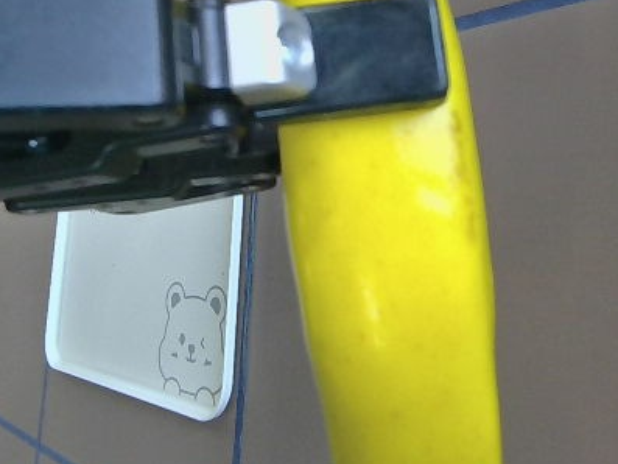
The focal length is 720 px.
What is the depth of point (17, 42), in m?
0.096
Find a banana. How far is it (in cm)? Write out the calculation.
Position in the image: (385, 192)
Edge pixels: (285, 190), (479, 169)
Apparent size = √((479 - 285)² + (190 - 169)²) = 195 px
Actual size ≈ 3.3 cm
Distance = focal length × actual size / apparent size = 720 × 3.3 / 195 = 12.2 cm
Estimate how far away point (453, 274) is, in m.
0.117
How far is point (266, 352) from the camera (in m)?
0.568
